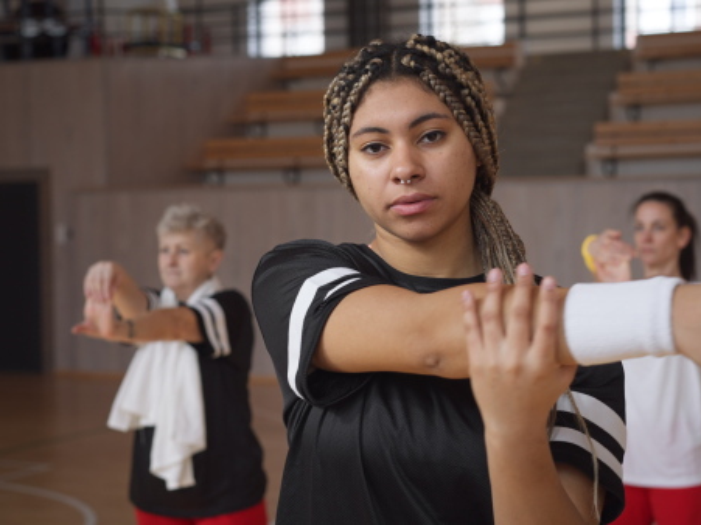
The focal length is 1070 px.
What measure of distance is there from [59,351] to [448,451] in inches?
421

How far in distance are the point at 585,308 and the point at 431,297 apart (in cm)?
19

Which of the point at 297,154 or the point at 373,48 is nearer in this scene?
the point at 373,48

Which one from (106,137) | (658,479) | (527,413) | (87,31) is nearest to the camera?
(527,413)

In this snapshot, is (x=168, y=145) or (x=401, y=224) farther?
(x=168, y=145)

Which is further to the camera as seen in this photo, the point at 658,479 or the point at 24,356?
the point at 24,356

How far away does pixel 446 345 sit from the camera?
1164 millimetres

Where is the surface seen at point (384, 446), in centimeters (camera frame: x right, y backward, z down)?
(5, -141, 24)

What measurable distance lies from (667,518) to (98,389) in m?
7.76

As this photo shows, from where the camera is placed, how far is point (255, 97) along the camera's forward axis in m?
13.3

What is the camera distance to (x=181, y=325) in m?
3.62

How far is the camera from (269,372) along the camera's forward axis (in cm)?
1057

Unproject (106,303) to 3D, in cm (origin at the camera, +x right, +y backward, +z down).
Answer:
(-69, -307, 12)

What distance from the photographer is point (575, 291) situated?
43.4 inches

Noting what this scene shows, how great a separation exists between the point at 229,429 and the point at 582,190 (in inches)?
252

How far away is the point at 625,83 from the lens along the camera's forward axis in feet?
38.4

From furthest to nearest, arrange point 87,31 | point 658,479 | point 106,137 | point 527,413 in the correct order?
point 87,31, point 106,137, point 658,479, point 527,413

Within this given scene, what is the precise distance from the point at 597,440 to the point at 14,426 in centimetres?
779

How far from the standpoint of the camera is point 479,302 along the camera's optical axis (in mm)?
1119

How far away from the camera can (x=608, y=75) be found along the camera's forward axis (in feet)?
42.4

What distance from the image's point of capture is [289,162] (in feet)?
39.6

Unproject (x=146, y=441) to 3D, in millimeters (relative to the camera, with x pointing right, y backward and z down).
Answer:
(-725, -3852, 640)

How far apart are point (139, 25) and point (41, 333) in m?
5.13
